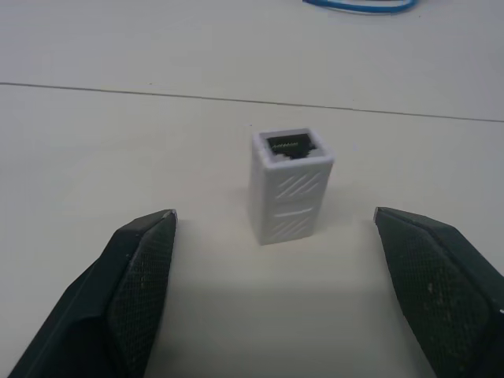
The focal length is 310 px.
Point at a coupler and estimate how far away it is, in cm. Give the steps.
Pixel: (289, 185)
Edges: (250, 187), (326, 187)
Apparent size = 326 - 250 = 76 px
True size ≈ 2.2 cm
Depth = focal length × true size / apparent size = 310 × 2.2 / 76 = 9.0 cm
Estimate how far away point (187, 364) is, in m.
0.07
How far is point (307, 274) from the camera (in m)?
0.10
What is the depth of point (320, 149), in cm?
8.3
